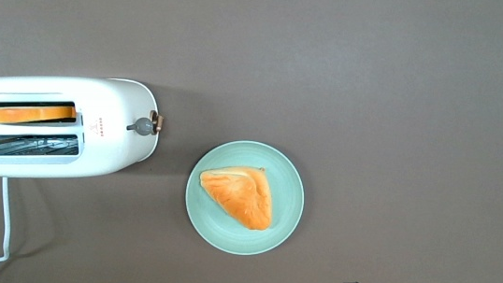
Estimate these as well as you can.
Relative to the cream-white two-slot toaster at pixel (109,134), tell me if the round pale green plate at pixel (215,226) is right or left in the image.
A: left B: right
B

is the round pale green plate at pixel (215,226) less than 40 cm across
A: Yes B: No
A

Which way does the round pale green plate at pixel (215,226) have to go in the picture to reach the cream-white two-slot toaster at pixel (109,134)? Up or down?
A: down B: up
B

